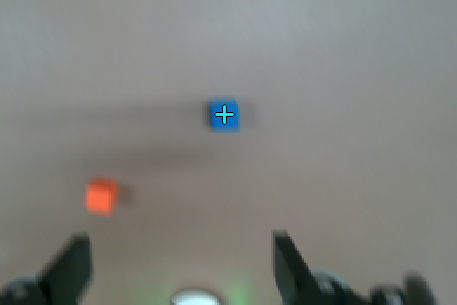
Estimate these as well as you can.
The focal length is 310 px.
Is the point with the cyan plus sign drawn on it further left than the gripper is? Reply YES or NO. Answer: NO
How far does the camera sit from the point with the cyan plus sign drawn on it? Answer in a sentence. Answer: The camera sees the point with the cyan plus sign drawn on it at a depth of 57.5 centimeters.
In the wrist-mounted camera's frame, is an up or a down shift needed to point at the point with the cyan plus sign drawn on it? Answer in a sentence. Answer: In the gripper's camera frame, the direction toward the point with the cyan plus sign drawn on it is up.
